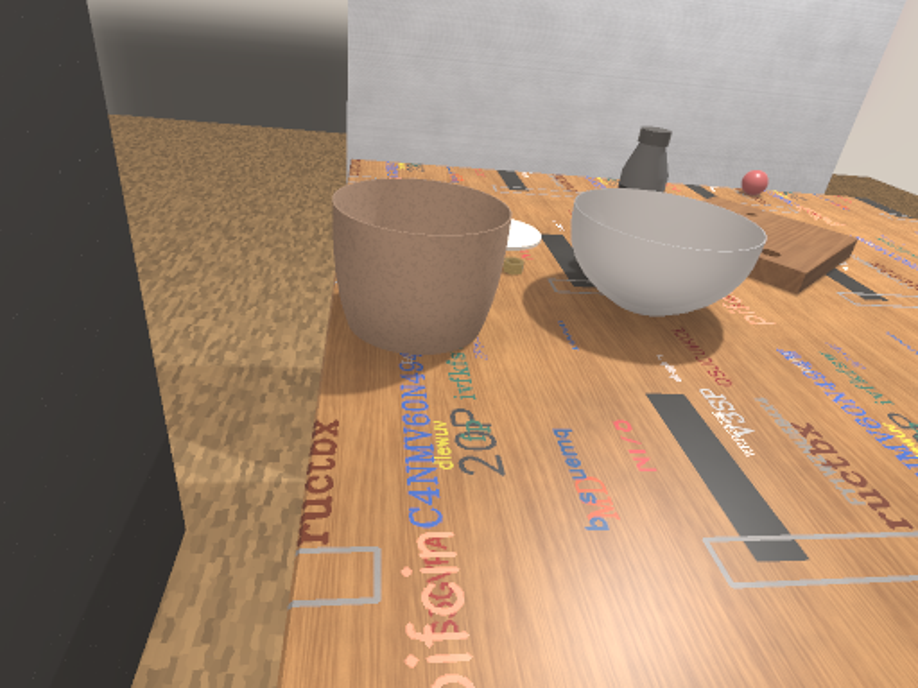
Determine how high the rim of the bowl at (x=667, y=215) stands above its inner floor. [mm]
79
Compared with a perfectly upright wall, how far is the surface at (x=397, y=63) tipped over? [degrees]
0
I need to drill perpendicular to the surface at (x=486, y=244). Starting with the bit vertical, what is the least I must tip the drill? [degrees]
89
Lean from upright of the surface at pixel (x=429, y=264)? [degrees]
1
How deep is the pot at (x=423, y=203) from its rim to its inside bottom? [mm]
93
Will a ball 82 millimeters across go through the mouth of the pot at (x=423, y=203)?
Yes.
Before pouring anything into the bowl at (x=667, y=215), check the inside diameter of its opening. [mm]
159
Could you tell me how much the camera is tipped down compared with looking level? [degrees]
30
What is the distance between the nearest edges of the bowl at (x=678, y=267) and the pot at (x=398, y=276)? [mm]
78
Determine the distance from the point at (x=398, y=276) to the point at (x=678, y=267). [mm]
217
